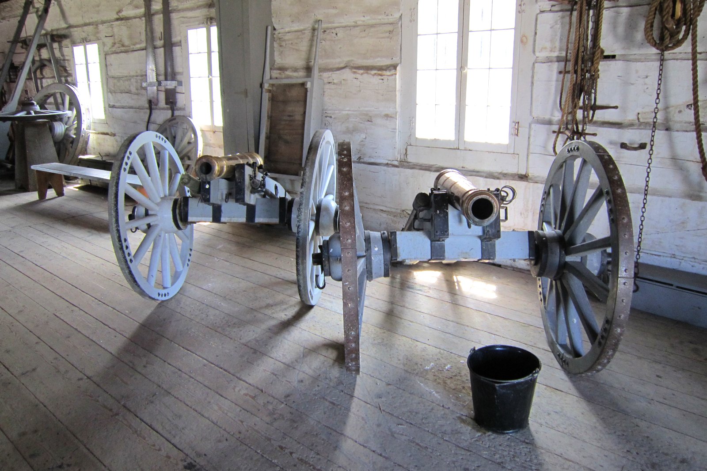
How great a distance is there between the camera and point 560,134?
3275 mm

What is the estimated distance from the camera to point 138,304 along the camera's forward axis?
3.12 meters

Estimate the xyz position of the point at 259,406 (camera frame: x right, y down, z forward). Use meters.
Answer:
(-0.39, 0.70, 2.10)

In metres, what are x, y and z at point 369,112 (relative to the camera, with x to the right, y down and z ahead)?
(0.13, -0.99, 4.14)

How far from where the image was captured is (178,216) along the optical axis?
120 inches

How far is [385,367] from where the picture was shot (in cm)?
237

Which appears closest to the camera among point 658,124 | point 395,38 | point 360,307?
point 360,307

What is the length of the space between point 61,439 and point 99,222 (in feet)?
11.3

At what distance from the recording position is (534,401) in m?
2.10

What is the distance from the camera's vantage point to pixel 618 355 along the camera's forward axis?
2.44 meters

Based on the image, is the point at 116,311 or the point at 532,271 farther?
the point at 116,311

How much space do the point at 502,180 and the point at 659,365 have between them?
62.8 inches

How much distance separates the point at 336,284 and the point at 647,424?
1.98 metres

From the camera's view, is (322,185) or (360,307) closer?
(360,307)

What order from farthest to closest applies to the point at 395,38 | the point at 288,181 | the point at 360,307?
the point at 288,181 > the point at 395,38 > the point at 360,307

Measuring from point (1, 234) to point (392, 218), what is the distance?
3518 mm

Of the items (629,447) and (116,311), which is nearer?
(629,447)

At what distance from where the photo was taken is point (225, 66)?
187 inches

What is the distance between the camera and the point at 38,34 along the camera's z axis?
7.50 m

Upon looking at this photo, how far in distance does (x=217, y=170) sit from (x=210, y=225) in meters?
2.30

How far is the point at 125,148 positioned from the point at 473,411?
2.13 meters

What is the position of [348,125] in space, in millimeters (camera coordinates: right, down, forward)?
(-43, -922, 4297)

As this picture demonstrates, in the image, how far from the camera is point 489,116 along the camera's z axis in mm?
3557
